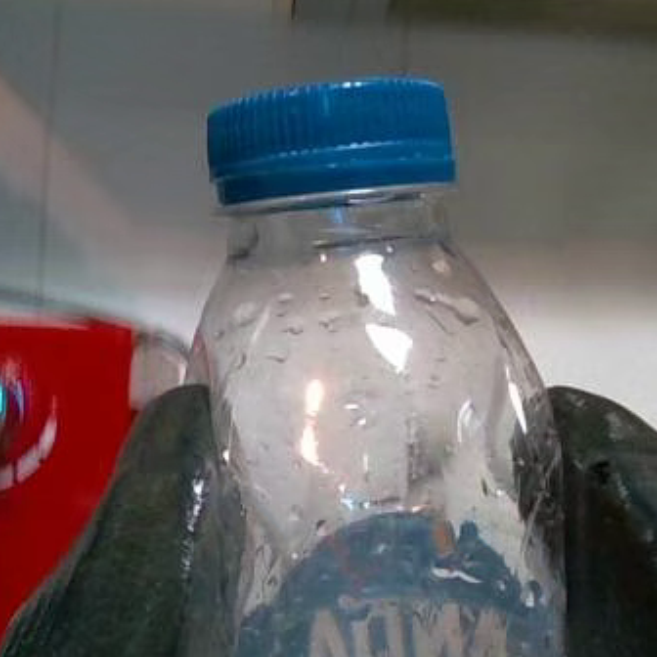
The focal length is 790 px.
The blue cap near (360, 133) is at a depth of 0.08 metres.
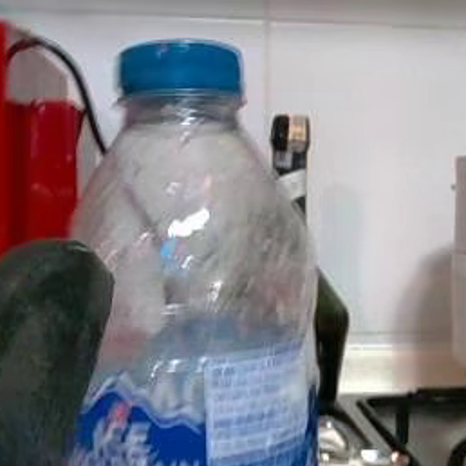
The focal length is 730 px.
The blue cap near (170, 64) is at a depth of 0.17 metres.
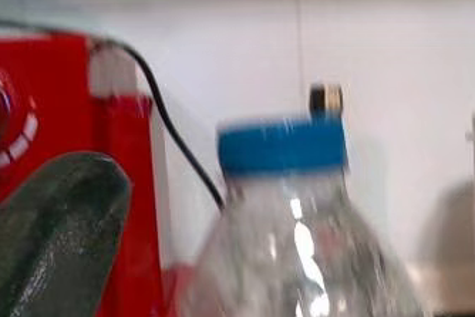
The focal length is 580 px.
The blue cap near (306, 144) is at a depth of 0.13 metres.
